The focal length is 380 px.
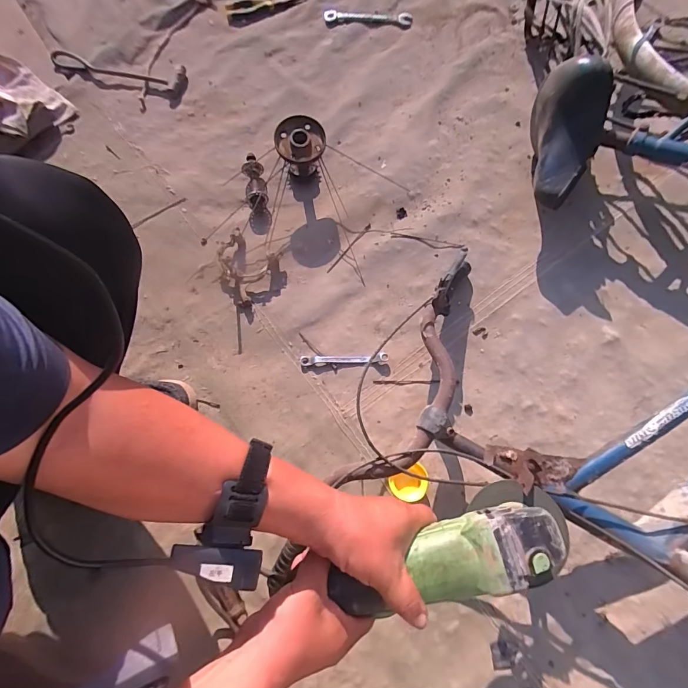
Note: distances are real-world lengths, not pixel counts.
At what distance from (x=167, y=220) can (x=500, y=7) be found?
809 mm

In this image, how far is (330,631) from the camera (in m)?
0.32

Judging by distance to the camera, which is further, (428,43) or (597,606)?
(428,43)

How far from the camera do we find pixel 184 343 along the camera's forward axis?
25.19 inches

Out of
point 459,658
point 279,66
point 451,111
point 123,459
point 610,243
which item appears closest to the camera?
point 123,459

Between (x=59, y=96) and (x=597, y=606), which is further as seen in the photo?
(x=59, y=96)

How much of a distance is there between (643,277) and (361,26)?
768mm

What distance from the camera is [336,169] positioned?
2.421ft

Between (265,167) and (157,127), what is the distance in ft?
0.81

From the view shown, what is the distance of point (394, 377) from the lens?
60.6cm

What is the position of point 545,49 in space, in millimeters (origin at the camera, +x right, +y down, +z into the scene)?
(403, -587, 762)

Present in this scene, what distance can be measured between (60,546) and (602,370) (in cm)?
84.2

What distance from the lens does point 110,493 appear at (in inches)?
10.78

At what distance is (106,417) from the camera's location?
0.26 meters

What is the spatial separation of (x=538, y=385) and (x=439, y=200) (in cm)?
36.8

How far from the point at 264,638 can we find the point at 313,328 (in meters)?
0.42

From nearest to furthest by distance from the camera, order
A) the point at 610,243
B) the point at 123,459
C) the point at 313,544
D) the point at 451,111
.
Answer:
the point at 123,459, the point at 313,544, the point at 610,243, the point at 451,111

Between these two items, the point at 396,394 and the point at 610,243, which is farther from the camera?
the point at 610,243

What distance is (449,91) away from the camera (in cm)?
76.4

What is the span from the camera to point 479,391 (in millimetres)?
597

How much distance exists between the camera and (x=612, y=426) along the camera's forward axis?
57.0 centimetres

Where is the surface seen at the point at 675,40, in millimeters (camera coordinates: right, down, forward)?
(682, -624, 785)

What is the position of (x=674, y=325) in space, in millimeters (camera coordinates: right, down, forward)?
(531, -30, 613)
